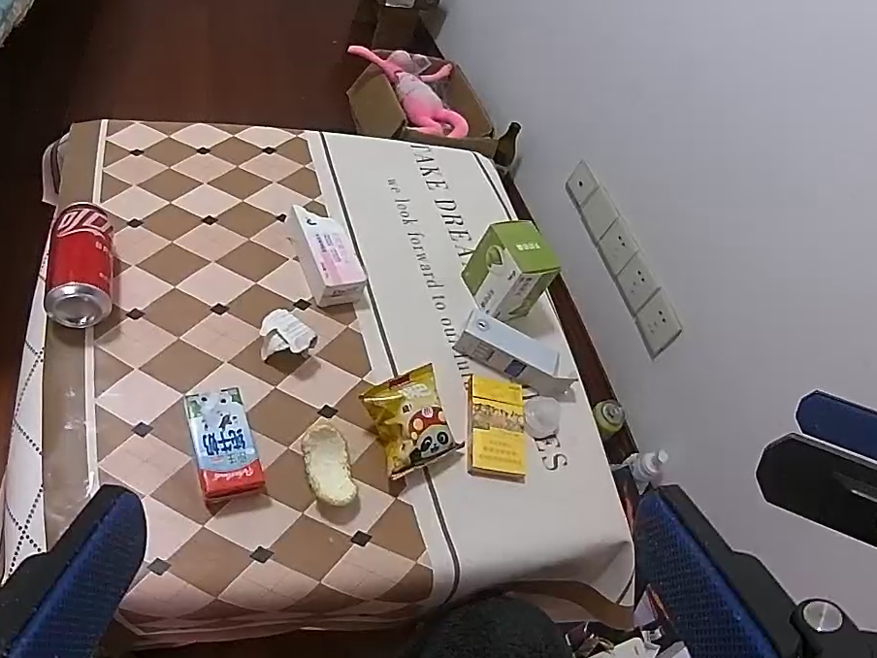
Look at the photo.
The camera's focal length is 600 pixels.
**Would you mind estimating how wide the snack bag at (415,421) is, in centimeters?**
Around 6.2 cm, I'd say.

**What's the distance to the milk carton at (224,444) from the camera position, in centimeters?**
I'd estimate 45.0 cm.

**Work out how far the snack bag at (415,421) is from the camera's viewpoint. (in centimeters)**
Close to 49.3 cm.

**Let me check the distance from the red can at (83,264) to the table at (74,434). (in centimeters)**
Roughly 14.8 cm.

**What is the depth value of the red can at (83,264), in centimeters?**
Maybe 47.4 cm.

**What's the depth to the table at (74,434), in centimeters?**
44.5 cm or so.

